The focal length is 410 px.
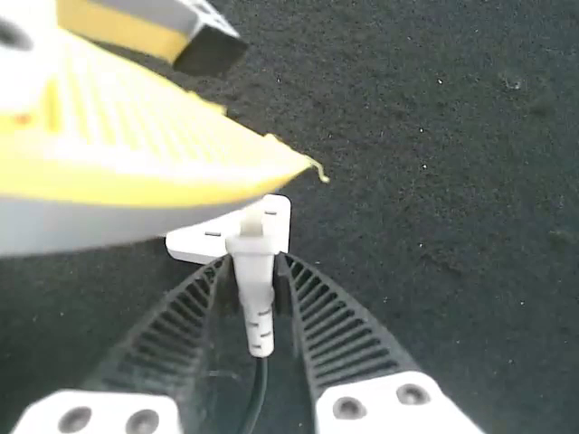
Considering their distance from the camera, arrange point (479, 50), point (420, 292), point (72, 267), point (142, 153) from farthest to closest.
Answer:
point (479, 50), point (420, 292), point (72, 267), point (142, 153)

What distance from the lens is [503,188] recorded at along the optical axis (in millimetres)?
227

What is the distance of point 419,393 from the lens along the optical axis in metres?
0.077

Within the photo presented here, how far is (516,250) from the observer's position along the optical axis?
21.4 cm

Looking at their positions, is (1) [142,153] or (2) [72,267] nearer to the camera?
(1) [142,153]

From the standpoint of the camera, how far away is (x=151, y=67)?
20.3 centimetres

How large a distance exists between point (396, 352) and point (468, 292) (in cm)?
13.1

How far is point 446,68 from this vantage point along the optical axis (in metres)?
0.250

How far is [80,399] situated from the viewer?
0.073 m

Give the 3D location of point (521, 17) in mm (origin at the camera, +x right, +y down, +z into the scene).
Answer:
(164, -134, 284)

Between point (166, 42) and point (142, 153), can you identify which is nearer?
point (142, 153)

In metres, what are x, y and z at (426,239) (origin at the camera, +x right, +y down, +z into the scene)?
(0.071, 0.014, 0.205)

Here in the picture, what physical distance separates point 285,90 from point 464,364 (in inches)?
6.23

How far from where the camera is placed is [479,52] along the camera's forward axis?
0.261 metres

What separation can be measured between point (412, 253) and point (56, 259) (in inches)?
6.20

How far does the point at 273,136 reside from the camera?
0.675ft

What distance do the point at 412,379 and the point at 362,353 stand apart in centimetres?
1.2

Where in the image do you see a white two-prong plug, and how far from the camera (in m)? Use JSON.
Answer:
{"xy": [255, 316], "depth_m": 0.119}
